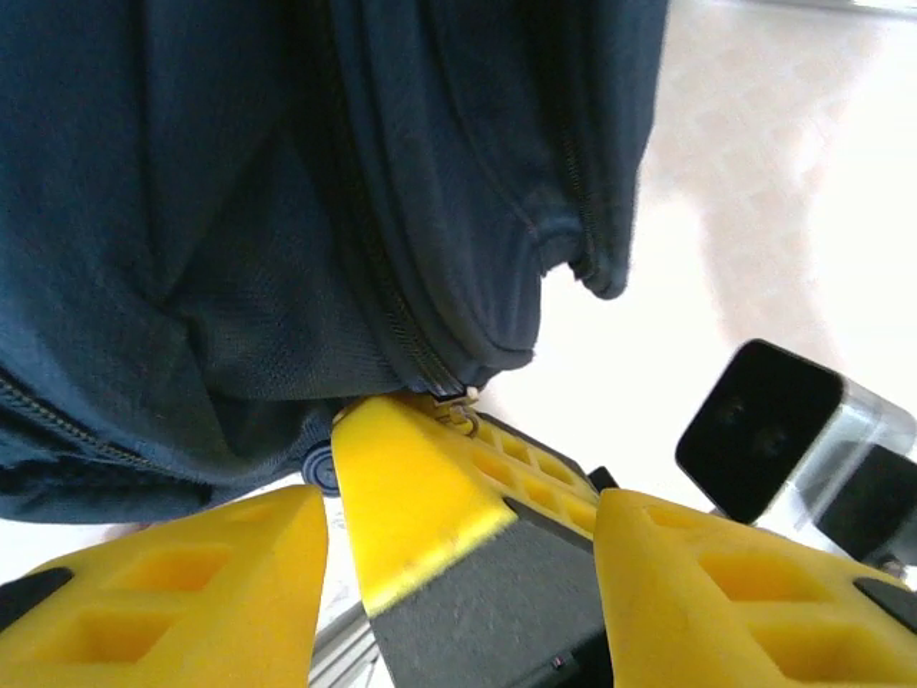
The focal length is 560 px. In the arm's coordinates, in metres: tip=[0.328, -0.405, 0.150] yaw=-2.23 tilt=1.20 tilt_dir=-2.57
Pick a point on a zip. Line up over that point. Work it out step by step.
Zip: at (411, 340)
Going straight down, the gripper lands at: (257, 432)
Error right in the picture ≈ 0.021 m
Error up in the picture ≈ 0.015 m
Picture right, in the arm's axes = (cos(yaw), sin(yaw)) = (cos(-2.23), sin(-2.23)) = (-0.612, -0.790)
Picture up, in the arm's axes = (-sin(yaw), cos(yaw)) = (0.790, -0.612)
Move = error right × picture right + error up × picture up = 0.021 × (-0.612, -0.790) + 0.015 × (0.790, -0.612) = (-0.001, -0.026) m
Goal = tip + move = (0.328, -0.405) + (-0.001, -0.026) = (0.327, -0.431) m
Distance to move = √((-0.001)² + (-0.026)²) = 0.026 m
Lined up before moving (within 0.02 m)? 0.026 ≥ 0.02, so no
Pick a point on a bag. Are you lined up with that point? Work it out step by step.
Bag: at (281, 211)
Going straight down, the gripper lands at: (257, 432)
Error right in the picture ≈ 0.015 m
Error up in the picture ≈ 0.043 m
Picture right, in the arm's axes = (cos(yaw), sin(yaw)) = (cos(-2.23), sin(-2.23)) = (-0.612, -0.790)
Picture up, in the arm's axes = (-sin(yaw), cos(yaw)) = (0.790, -0.612)
Move = error right × picture right + error up × picture up = 0.015 × (-0.612, -0.790) + 0.043 × (0.790, -0.612) = (0.025, -0.038) m
Goal = tip + move = (0.328, -0.405) + (0.025, -0.038) = (0.353, -0.443) m
Distance to move = √(0.025² + (-0.038)²) = 0.045 m
Lined up (within 0.02 m)? 0.045 ≥ 0.02, so no
